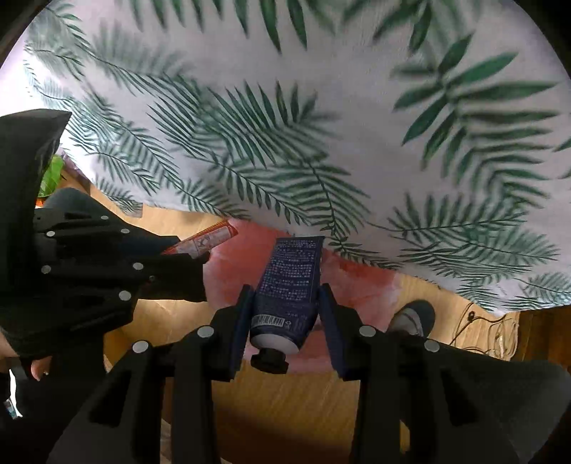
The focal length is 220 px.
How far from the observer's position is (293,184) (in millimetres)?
176

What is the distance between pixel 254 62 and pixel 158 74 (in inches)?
2.82

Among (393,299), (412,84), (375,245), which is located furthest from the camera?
(393,299)

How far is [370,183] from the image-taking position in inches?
5.12

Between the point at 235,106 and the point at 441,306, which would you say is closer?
the point at 235,106

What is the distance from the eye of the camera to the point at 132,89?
0.361 feet

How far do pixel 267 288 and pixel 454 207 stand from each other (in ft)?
0.408

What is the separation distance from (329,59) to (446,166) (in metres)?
0.075

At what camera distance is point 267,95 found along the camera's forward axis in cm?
9.8

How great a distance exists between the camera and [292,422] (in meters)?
0.478

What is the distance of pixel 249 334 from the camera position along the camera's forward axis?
0.098m

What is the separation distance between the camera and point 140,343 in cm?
6.1

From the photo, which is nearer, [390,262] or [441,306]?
[390,262]

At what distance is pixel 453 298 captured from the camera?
48.9 cm

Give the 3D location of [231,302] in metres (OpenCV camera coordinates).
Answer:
(-0.089, 0.111, 0.367)

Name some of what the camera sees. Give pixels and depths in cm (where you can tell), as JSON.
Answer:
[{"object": "dark blue tube", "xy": [291, 282], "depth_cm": 11.6}, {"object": "floor", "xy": [286, 403], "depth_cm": 50.2}, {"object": "pink bag", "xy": [357, 288]}, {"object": "red tube", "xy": [203, 240]}]

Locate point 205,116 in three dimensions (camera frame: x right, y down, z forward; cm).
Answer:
(-5.4, -8.5, 13.0)

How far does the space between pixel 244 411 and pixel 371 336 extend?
67.3 centimetres
